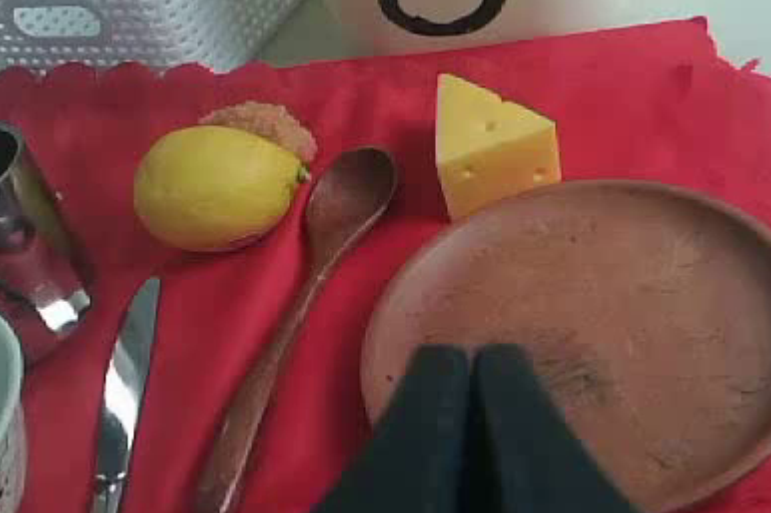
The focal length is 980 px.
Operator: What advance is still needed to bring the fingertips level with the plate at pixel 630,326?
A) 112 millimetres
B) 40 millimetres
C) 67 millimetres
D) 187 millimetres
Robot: D) 187 millimetres
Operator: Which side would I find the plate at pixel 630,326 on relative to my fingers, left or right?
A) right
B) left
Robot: A) right
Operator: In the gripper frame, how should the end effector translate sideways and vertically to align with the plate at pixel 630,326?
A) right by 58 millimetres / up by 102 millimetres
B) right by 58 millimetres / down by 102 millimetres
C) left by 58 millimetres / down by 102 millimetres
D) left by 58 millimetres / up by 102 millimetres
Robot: B) right by 58 millimetres / down by 102 millimetres
